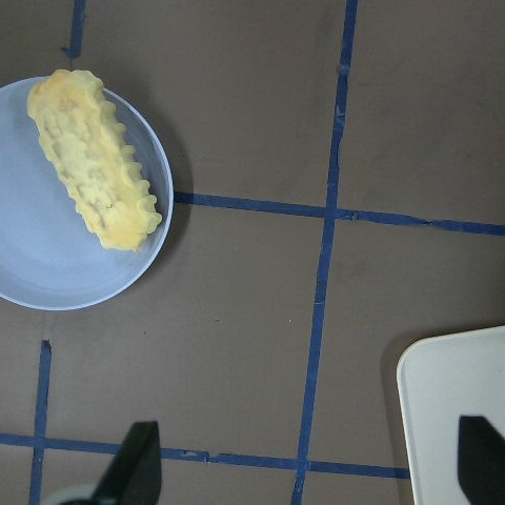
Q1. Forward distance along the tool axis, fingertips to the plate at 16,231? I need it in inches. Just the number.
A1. 11.2

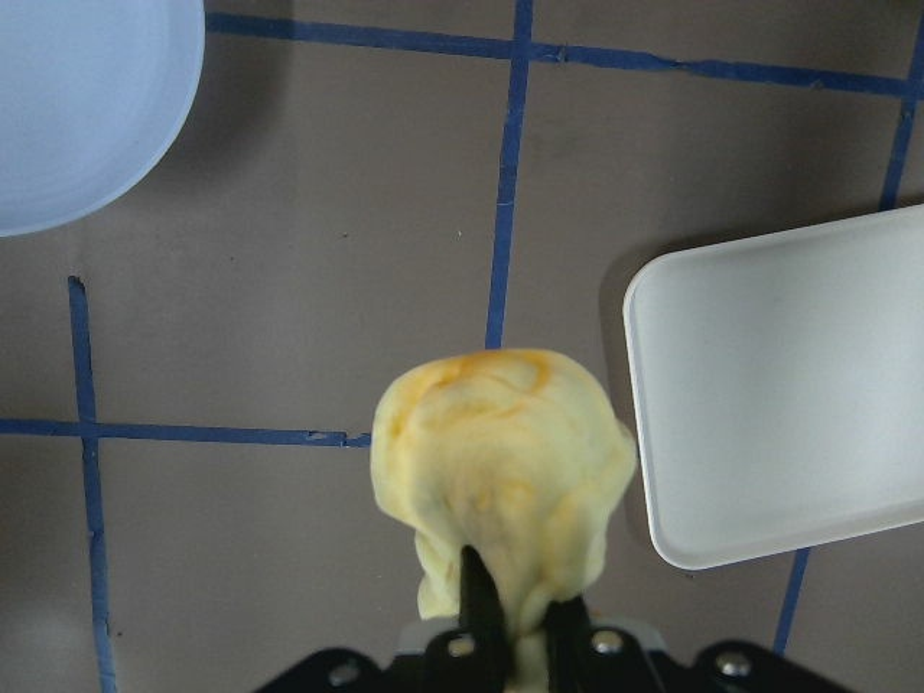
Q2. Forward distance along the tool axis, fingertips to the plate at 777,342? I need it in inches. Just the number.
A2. 10.7

